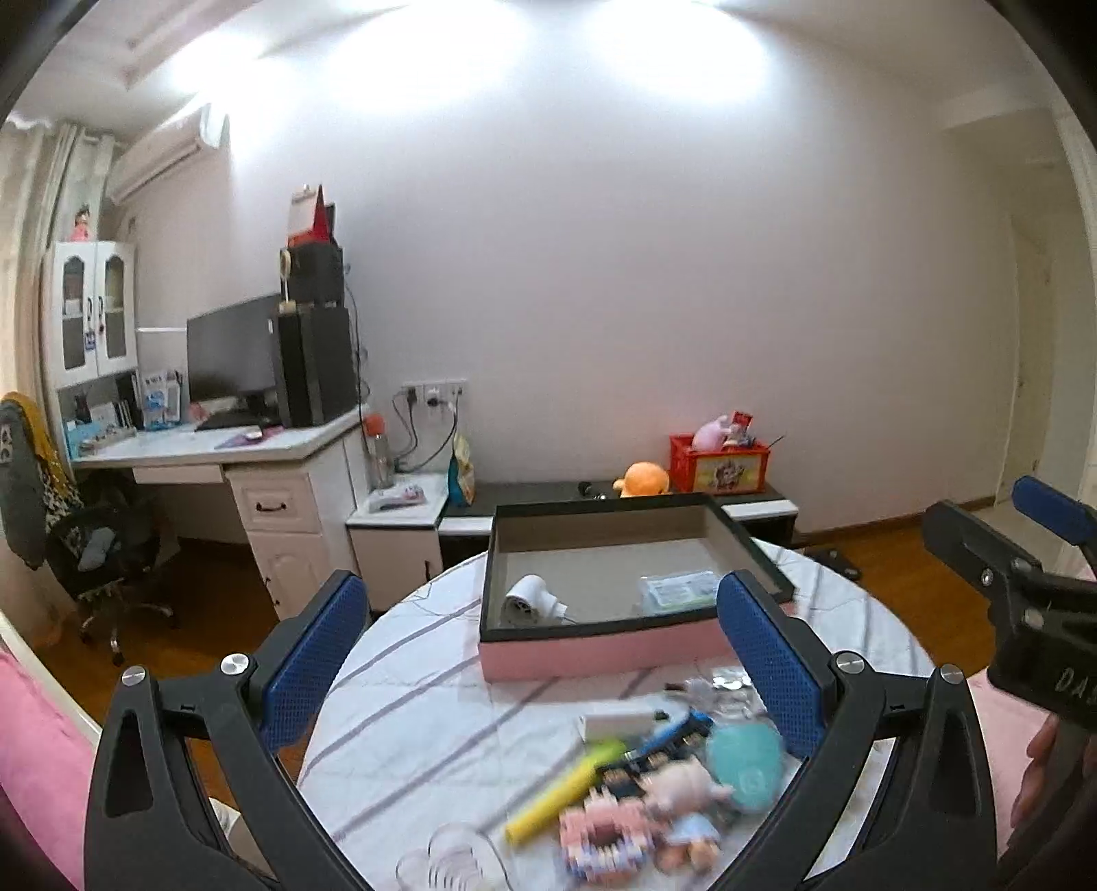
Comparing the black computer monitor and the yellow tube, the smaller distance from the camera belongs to the yellow tube.
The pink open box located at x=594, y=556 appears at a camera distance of 49.4 cm.
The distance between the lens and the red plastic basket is 133.3 cm.
